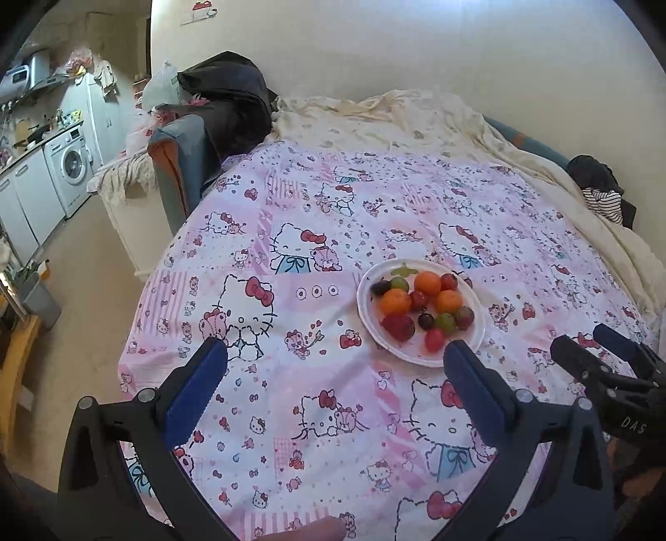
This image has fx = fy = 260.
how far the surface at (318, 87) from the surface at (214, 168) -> The distance separating the surface at (318, 87) and the surface at (214, 168) is roughly 1182 mm.
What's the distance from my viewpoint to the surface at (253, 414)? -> The distance from the camera to the surface at (253, 414) comes out to 221 mm.
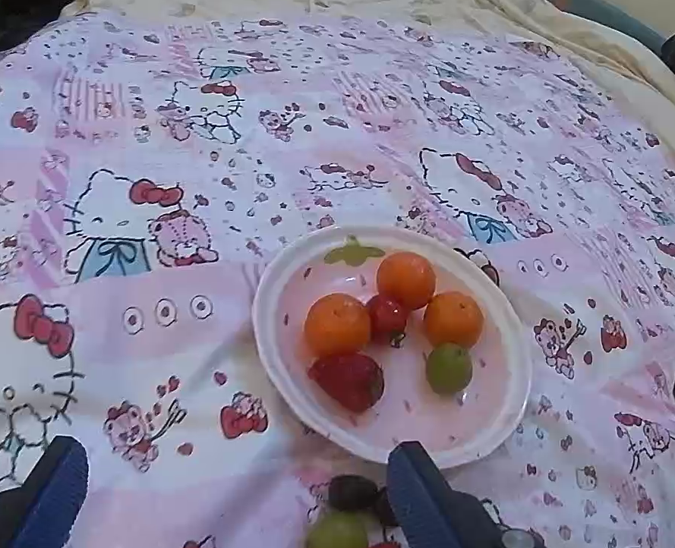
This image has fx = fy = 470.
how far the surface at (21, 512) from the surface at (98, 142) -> The distance separating the surface at (21, 512) and the surface at (98, 142) is roughly 396 mm.
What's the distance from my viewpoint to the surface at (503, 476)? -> The distance from the camera to the surface at (503, 476) comes out to 268 mm.
